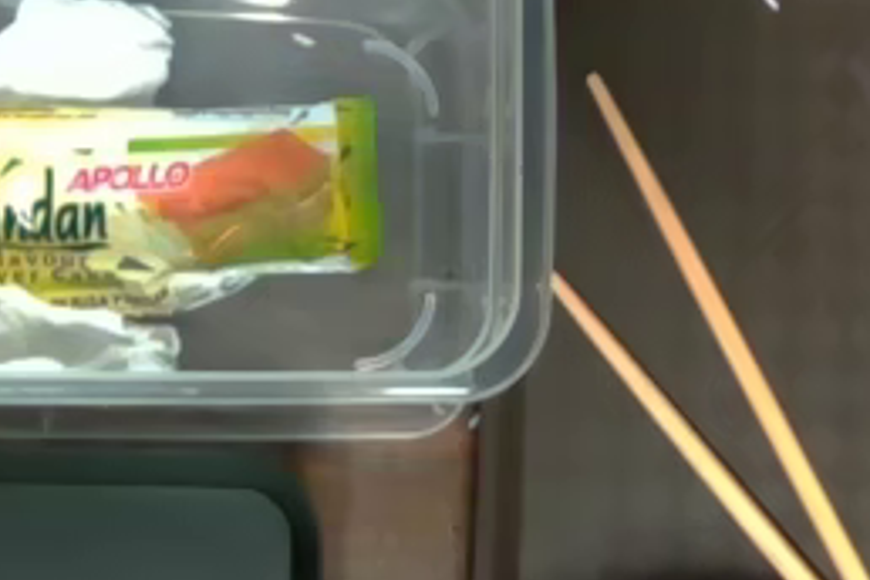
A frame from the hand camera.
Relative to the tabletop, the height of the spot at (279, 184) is 1.0 inches.
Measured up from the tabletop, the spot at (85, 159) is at 1.5 inches.
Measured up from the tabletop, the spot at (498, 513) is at 0.0 inches.
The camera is 12.7 inches above the tabletop.
